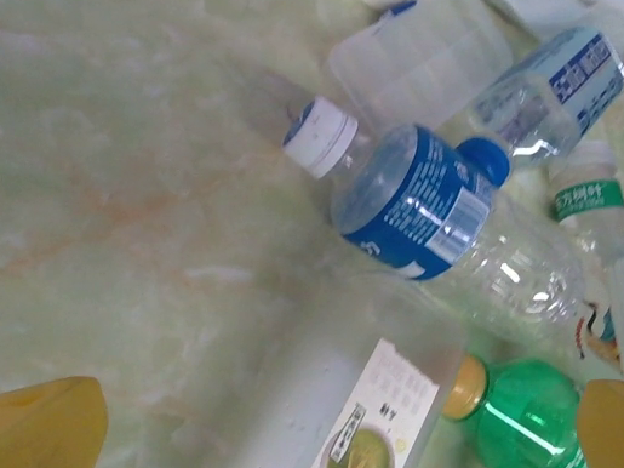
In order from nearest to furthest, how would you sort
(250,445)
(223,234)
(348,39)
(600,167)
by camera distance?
1. (250,445)
2. (223,234)
3. (348,39)
4. (600,167)

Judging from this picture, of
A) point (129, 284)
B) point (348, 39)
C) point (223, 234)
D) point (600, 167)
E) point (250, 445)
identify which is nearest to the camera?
point (250, 445)

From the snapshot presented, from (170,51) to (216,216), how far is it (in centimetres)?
7.9

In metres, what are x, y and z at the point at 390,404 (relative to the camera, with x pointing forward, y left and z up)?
(0.172, -0.029, -0.061)

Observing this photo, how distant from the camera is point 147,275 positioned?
0.199 meters

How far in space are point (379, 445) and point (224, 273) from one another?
96mm

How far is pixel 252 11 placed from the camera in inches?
9.58

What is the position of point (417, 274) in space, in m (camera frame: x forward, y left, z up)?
(0.216, -0.048, -0.018)

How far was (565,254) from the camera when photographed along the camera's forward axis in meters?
0.225

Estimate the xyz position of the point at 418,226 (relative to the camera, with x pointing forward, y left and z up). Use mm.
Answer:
(197, -44, 3)

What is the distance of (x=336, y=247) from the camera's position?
24.1 centimetres

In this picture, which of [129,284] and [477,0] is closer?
[129,284]

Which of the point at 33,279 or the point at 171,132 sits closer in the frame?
the point at 33,279

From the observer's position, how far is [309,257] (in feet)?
0.765

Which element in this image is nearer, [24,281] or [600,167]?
[24,281]

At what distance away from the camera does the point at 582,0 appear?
0.967ft

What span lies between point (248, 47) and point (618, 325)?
251 millimetres

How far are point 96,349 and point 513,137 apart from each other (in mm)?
224

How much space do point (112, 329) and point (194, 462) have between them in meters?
0.063

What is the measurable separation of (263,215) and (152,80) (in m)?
0.078

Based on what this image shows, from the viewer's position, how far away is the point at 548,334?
0.232 m

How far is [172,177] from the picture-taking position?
211 millimetres

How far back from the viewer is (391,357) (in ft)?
0.579
